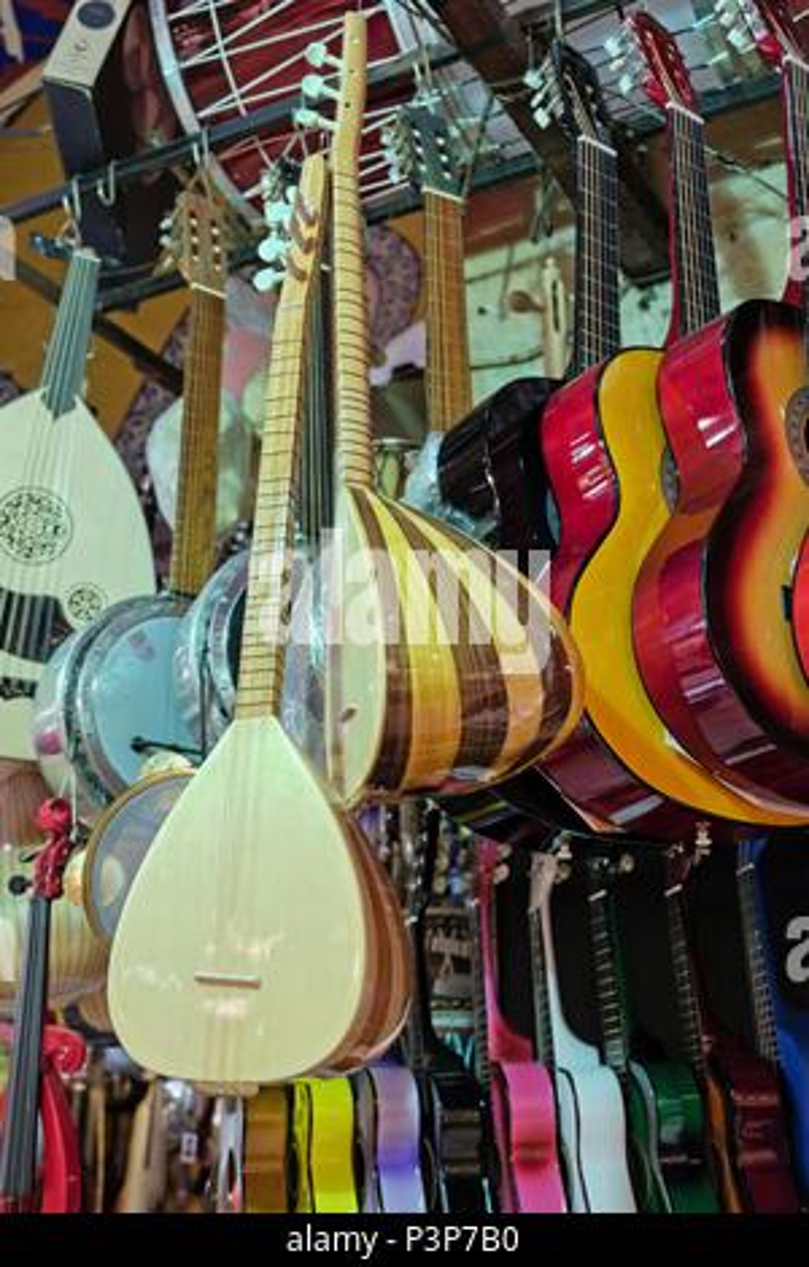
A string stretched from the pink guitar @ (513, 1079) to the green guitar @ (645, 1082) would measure 0.24 m.
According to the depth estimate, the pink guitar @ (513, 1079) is 3.64 m from the camera.
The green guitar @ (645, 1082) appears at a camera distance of 3.59 m.
